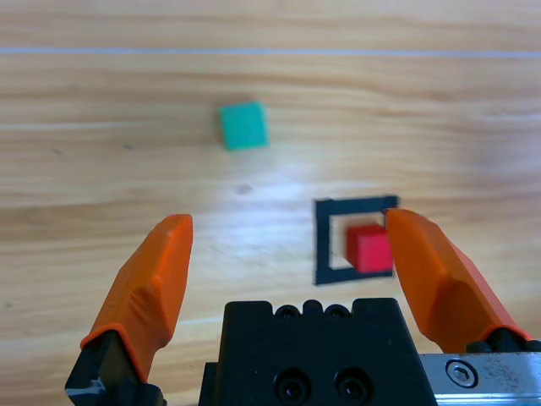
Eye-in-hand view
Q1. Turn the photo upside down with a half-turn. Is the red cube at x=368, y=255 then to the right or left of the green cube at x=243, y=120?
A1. Left

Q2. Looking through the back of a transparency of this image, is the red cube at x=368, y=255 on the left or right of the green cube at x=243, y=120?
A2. Left

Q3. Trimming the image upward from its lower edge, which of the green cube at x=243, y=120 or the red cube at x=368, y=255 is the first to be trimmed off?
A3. The red cube

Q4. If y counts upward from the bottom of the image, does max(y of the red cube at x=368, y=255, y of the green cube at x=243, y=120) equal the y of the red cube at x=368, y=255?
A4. No

